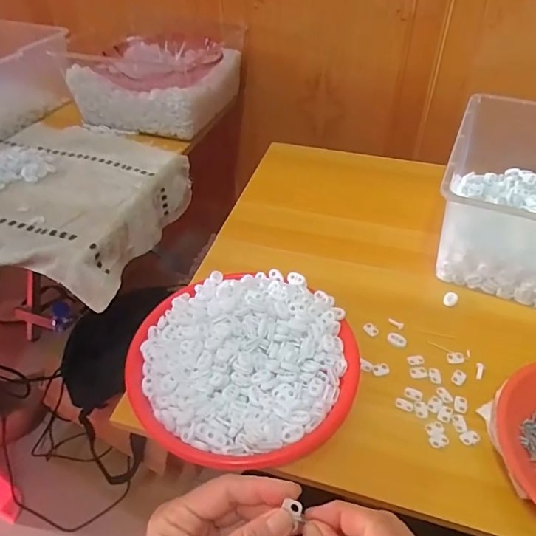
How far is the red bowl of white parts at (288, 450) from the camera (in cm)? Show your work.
Endpoints: (124, 373), (360, 373)
Real size ≈ 25.8 cm
Size in the image = 360 - 124 = 236 px
Focal length ≈ 450 px
Distance = focal length · real size / size in the image = 450 · 25.8 / 236 = 49.2 cm
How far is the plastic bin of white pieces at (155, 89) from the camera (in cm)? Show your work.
Endpoints: (65, 80), (240, 80)
Real size ≈ 35.4 cm
Size in the image = 240 - 65 = 175 px
Distance = focal length · real size / size in the image = 450 · 35.4 / 175 = 91.0 cm
